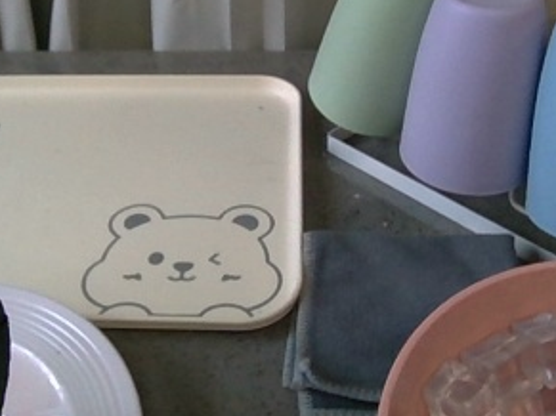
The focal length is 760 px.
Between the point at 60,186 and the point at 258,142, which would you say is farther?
the point at 258,142

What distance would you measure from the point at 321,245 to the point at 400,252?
0.045 m

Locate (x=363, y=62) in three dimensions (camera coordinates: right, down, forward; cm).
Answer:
(4.9, -8.4, 43.4)

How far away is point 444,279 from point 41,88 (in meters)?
0.381

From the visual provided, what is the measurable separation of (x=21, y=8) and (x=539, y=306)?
530 millimetres

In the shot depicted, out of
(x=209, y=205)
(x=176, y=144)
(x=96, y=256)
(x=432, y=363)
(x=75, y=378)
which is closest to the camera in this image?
(x=432, y=363)

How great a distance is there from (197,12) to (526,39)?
34.4cm

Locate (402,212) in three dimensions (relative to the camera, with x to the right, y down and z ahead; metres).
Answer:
(0.079, 0.002, 0.490)

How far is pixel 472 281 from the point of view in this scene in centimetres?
41.7

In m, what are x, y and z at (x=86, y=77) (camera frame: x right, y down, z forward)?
(-0.159, -0.110, 0.626)

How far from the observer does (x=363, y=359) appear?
38.3 cm

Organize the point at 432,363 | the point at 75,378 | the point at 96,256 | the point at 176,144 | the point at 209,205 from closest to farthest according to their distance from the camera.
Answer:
the point at 432,363 < the point at 75,378 < the point at 96,256 < the point at 209,205 < the point at 176,144

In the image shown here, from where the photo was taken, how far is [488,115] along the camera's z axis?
0.387 metres

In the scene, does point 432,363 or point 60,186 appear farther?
point 60,186

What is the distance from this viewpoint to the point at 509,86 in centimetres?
37.8

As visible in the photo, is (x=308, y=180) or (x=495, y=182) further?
(x=308, y=180)

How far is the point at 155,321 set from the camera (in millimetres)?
407

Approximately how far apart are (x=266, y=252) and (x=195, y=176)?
9.5cm

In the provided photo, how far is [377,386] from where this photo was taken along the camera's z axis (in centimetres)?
37.0

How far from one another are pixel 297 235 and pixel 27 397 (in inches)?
7.21

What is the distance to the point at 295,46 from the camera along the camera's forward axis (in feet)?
2.219

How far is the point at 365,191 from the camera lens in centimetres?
50.8

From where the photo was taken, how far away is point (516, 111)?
1.264ft
